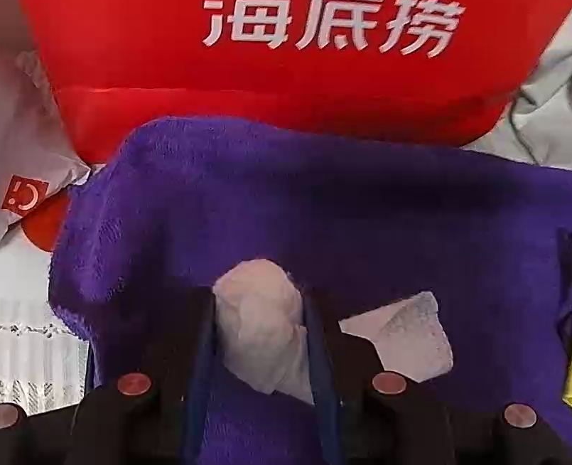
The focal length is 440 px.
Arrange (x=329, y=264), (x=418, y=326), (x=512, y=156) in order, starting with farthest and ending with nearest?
1. (x=512, y=156)
2. (x=329, y=264)
3. (x=418, y=326)

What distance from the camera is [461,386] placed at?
175mm

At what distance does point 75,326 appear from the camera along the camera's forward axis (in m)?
0.12

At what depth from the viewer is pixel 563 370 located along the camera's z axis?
18.3 cm

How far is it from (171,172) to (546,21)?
174mm

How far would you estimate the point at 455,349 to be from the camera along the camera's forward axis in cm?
18.3

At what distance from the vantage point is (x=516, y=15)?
5.66 inches

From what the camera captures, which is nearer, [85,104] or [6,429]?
[6,429]

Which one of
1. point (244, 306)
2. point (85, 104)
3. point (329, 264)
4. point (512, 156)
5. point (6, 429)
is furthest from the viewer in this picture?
point (512, 156)

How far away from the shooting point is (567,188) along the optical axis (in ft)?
0.67

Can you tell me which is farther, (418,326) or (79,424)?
(418,326)

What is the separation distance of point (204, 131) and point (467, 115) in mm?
130

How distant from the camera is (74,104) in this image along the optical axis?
16.3cm

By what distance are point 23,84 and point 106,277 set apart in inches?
4.13

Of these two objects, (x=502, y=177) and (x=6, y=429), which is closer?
(x=6, y=429)

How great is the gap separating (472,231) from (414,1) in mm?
120

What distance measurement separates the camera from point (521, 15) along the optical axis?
14.4 cm

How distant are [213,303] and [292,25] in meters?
0.10

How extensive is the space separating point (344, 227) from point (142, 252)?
0.09 meters

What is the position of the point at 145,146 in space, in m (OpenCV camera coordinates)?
(-0.056, -0.034, 0.166)

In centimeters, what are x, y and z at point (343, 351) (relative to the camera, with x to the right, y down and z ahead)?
(1.2, 2.6, 9.1)

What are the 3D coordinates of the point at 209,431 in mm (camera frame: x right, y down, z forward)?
(-28, 76, 151)

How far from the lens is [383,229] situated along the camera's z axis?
0.661 feet
